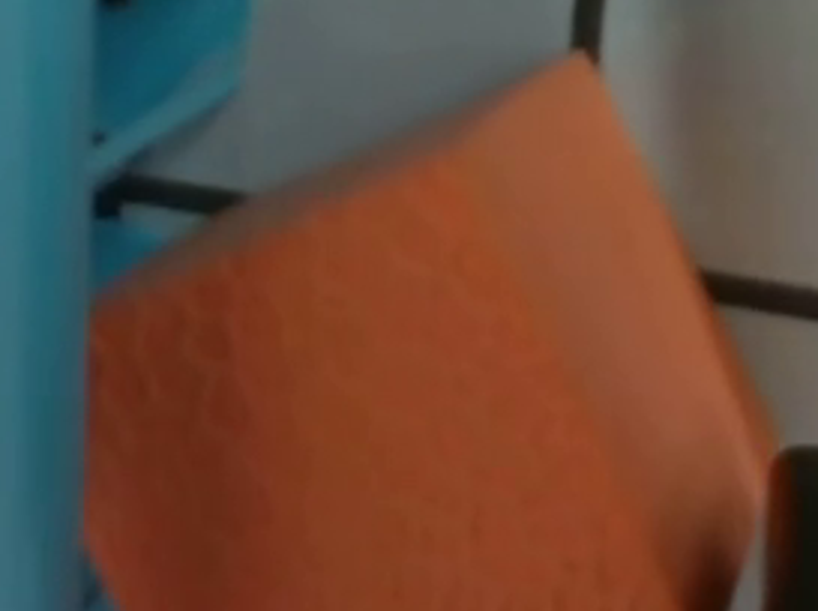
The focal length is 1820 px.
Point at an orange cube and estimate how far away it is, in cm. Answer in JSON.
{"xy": [417, 471], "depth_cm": 10.7}
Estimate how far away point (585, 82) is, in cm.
13.1
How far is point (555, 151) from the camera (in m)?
0.118
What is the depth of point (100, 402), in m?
0.111
